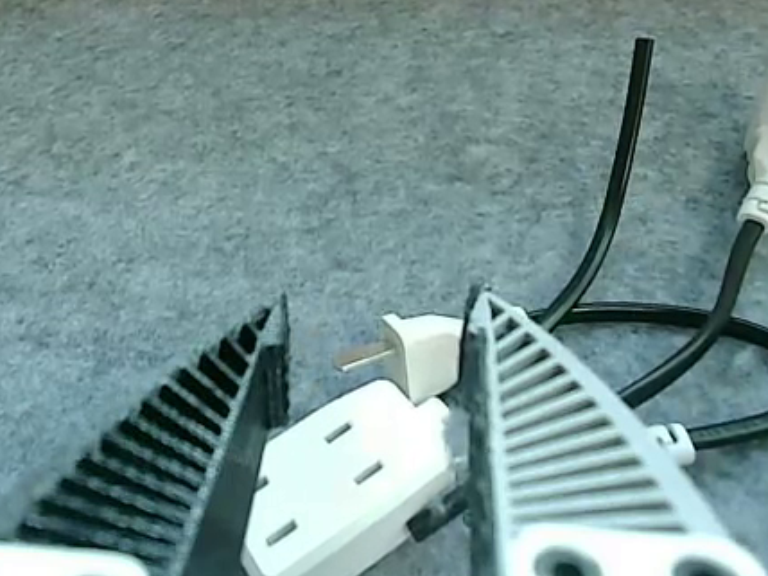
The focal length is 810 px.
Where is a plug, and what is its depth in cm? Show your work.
Location: (343, 476)
Opposite edges: (295, 424), (388, 552)
Span in the image = √((388 - 295)² + (552 - 424)²) = 158 px
Physical span ≈ 3.3 cm
Distance = focal length × physical span / span in the image = 810 × 3.3 / 158 = 16.9 cm
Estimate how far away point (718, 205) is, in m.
0.239
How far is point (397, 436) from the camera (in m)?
0.176
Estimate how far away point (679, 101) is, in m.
0.275
